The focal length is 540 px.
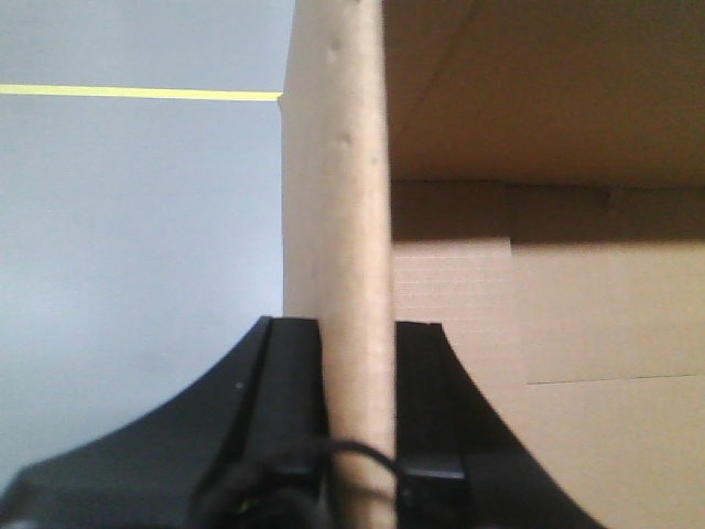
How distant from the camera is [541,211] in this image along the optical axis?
0.366 metres

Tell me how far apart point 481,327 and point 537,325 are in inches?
1.56

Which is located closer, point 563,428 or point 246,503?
point 246,503

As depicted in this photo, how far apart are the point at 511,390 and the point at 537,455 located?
38mm

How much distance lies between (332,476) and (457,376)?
2.7 centimetres

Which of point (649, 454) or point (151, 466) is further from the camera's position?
point (649, 454)

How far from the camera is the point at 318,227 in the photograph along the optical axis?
116mm

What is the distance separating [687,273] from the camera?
368 mm

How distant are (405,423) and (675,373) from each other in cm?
33.7

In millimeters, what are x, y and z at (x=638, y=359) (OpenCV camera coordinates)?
(185, 77, 343)

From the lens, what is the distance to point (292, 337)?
4.01 inches

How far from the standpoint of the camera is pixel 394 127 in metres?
0.281

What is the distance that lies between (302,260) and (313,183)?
2.4 cm

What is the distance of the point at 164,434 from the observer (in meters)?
0.071

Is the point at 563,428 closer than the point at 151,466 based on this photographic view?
No

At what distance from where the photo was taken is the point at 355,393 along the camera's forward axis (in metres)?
0.083

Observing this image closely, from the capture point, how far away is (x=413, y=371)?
0.091 metres

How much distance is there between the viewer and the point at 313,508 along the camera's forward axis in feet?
0.226

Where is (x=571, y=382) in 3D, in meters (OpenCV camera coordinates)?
(0.139, 0.088, 0.332)

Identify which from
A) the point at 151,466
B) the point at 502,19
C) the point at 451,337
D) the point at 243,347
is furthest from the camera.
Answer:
the point at 451,337

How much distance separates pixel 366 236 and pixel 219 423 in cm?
3.8

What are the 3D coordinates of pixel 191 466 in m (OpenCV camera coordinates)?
(-0.017, 0.027, 0.063)

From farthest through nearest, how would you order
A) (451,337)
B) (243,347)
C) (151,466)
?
(451,337) → (243,347) → (151,466)
